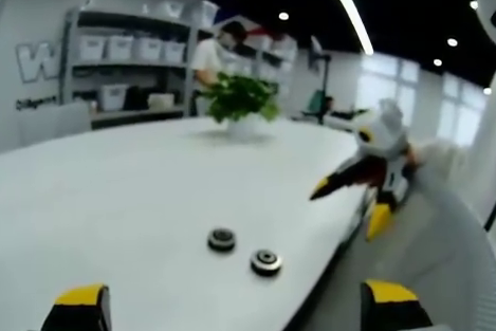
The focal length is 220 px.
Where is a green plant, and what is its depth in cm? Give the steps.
Location: (237, 96)
Opposite edges: (206, 98), (275, 96)
Apparent span = √((275 − 206)² + (98 − 96)²) = 69 px
Physical span ≈ 31.2 cm
Depth = focal length × physical span / apparent span = 220 × 31.2 / 69 = 99.5 cm
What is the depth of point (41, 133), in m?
0.883
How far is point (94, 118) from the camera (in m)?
1.897
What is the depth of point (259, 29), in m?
3.649
